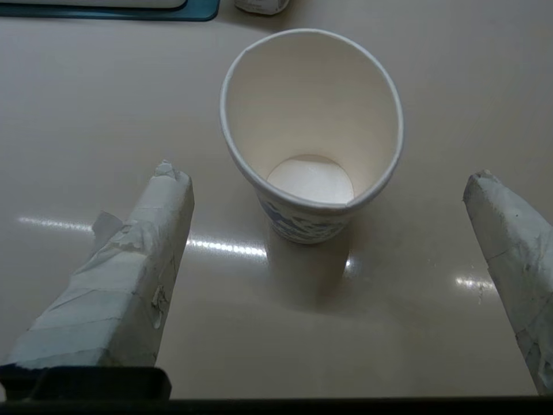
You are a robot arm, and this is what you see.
the surface at 413,378 z distance from camera: 7.2 inches
the surface at 133,130 z distance from camera: 10.1 inches
the surface at 379,31 z distance from camera: 10.8 inches
the surface at 189,304 z distance from camera: 8.2 inches
